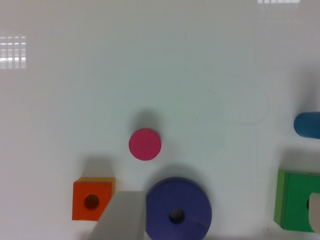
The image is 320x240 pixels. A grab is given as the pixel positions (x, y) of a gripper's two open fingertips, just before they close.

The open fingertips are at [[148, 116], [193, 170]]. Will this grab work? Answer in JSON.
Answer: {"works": false, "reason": "slips"}

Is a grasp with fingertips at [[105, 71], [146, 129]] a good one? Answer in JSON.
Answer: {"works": false, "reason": "finger_hits_object"}

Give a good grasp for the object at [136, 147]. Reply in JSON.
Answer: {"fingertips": [[124, 130], [167, 155]]}

